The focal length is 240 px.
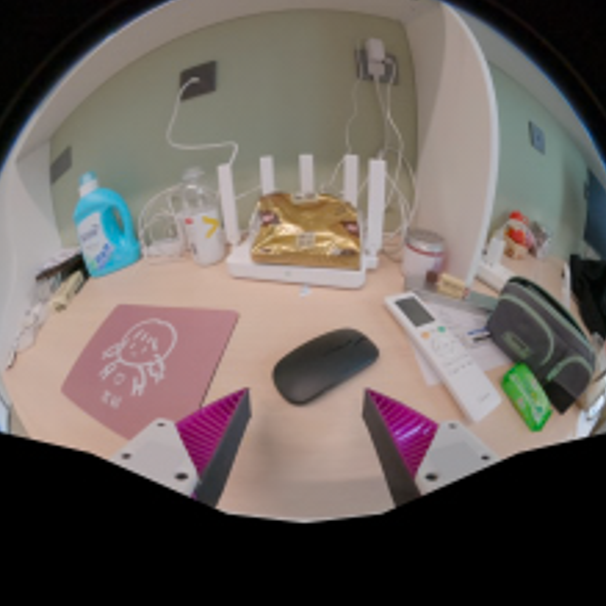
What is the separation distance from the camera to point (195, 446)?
0.086m

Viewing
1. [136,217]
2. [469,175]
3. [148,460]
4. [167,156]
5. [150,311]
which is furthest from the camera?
[136,217]

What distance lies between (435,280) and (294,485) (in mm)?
321

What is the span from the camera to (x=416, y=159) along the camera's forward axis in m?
0.408

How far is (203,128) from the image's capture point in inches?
14.98

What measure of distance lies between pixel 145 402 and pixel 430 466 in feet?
0.867

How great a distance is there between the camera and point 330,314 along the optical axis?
31.2 cm

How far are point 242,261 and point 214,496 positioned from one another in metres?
0.337

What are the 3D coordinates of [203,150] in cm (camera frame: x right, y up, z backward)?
(-21.6, 32.9, -41.4)

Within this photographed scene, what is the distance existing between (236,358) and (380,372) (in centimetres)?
15.7

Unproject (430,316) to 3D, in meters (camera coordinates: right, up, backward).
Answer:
(0.154, -0.017, -0.265)

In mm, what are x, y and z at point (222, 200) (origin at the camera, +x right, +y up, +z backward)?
(-135, 172, -366)

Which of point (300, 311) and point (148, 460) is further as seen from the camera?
point (300, 311)

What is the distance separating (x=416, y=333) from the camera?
0.813ft

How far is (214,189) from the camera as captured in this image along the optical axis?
1.539ft

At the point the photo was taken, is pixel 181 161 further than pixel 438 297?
Yes

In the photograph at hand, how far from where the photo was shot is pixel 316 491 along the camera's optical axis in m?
0.145

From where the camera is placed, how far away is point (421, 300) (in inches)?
12.62

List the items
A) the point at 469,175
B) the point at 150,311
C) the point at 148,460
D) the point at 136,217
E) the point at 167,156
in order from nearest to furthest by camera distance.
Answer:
the point at 148,460 < the point at 469,175 < the point at 150,311 < the point at 167,156 < the point at 136,217

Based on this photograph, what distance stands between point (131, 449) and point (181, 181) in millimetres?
555

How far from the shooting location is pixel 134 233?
1.697 feet

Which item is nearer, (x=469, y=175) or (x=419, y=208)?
(x=469, y=175)

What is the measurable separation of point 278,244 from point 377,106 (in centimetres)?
36.9
